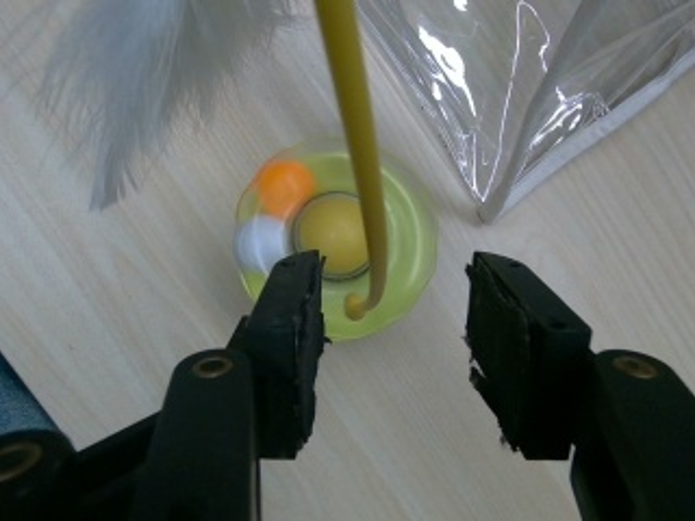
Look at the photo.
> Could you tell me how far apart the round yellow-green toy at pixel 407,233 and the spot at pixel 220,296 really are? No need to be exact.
99 millimetres.
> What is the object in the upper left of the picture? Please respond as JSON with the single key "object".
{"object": "pale feather"}
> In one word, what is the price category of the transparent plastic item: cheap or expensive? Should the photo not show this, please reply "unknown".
Unknown
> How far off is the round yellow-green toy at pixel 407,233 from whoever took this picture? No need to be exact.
208 millimetres.
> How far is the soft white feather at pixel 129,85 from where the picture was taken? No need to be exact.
232 millimetres.
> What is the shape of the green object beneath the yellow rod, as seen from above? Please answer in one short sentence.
The green object is round.
